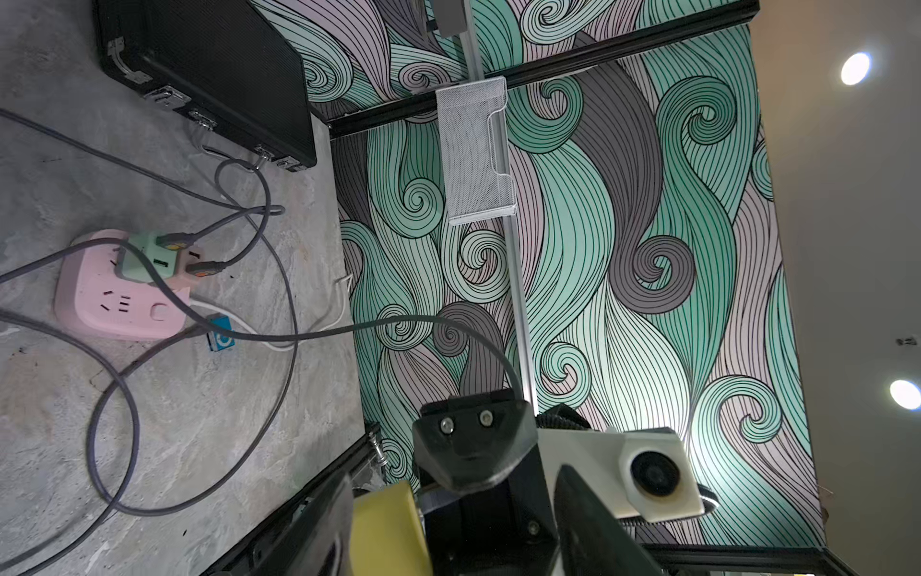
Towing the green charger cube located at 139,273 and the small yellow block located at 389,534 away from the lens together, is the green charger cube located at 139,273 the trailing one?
no
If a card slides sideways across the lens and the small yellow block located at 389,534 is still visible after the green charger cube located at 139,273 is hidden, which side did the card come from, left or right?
left
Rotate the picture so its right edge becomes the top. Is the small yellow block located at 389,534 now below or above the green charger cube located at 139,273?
above
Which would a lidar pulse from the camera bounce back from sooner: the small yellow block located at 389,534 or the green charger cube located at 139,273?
the small yellow block
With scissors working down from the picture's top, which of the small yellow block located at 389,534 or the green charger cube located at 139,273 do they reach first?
the green charger cube
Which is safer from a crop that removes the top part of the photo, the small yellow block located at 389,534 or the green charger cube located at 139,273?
the small yellow block
